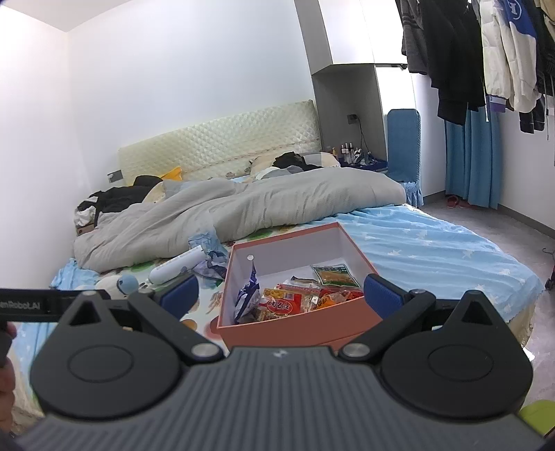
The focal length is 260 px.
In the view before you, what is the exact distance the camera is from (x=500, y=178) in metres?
1.579

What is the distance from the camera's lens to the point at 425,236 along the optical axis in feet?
2.418

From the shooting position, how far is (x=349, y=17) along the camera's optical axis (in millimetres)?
1492

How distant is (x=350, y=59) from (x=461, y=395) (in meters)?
2.043

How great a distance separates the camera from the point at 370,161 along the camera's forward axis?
2.060 metres

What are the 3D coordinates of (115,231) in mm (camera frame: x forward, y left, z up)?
(1080, 822, -83)

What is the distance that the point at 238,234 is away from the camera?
3.315 ft

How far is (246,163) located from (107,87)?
5.251 ft

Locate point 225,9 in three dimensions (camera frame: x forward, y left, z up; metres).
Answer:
(1.802, 0.526, 1.921)

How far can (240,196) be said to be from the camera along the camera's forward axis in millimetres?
1089

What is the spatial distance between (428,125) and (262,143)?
1.498 m

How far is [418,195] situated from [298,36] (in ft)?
5.749

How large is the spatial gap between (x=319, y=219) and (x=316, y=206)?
0.056m

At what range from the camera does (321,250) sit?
0.735 meters

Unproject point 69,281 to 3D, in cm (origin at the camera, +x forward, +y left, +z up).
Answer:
(86.7, 99.6, -30.9)

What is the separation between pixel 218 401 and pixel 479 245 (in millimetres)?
841

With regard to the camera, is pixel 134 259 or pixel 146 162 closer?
pixel 134 259

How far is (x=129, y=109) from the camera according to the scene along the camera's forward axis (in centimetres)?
192.9

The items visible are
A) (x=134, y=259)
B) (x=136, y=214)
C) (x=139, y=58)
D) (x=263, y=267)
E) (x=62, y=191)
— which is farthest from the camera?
(x=139, y=58)

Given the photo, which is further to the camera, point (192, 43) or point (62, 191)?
point (192, 43)

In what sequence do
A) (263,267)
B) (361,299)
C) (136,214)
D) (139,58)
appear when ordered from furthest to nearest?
1. (139,58)
2. (136,214)
3. (263,267)
4. (361,299)

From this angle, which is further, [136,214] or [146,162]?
[146,162]

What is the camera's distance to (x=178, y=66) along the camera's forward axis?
1903mm
